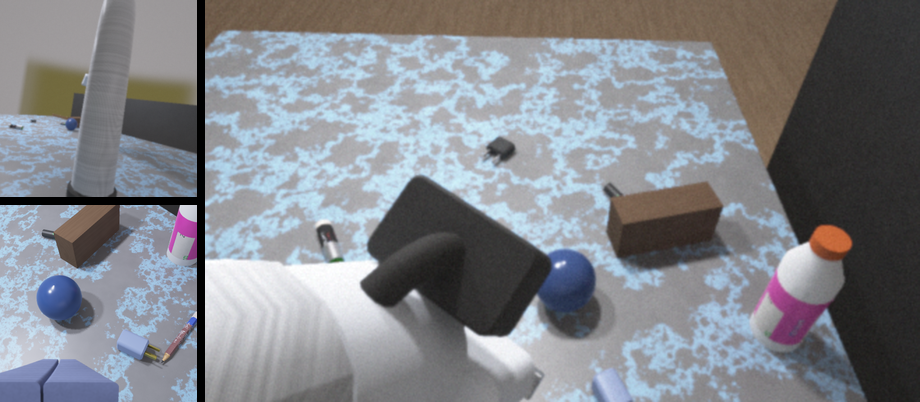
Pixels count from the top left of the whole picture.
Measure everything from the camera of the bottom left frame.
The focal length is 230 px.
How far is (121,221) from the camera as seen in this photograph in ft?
1.513

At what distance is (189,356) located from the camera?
31.1cm

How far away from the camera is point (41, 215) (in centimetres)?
48.8

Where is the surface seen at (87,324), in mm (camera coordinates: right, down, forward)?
(-16, 32, 344)

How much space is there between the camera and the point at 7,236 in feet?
1.506

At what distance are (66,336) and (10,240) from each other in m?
0.248

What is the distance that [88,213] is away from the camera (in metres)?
0.386

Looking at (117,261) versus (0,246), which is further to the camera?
(0,246)

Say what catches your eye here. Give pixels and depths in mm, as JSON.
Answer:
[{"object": "ball", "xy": [59, 297], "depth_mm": 299}, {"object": "block", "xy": [88, 230], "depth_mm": 368}, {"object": "plug", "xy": [135, 345], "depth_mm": 295}, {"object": "battery", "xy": [48, 234], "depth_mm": 437}, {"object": "pencil", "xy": [183, 333], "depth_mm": 320}, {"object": "bottle", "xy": [194, 225], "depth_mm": 323}]

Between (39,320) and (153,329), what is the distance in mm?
174

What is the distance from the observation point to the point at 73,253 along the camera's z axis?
37.2 cm

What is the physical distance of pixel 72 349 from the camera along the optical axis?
324 mm

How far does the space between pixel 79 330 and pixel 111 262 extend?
142 mm

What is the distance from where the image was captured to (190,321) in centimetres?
33.0

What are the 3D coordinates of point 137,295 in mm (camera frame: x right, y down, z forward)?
(62, -13, 367)

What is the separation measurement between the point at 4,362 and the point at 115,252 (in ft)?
0.867
